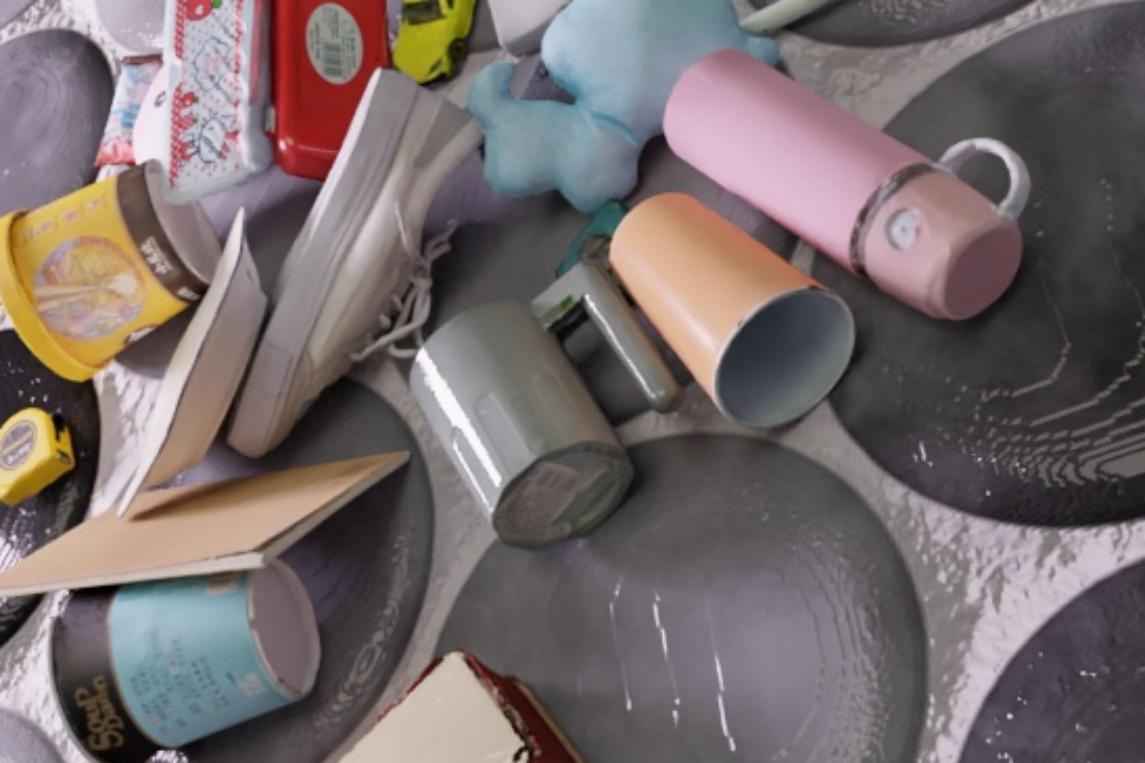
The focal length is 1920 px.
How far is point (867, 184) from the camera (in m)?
0.91
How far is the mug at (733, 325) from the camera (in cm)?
95.3
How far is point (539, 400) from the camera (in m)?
0.94
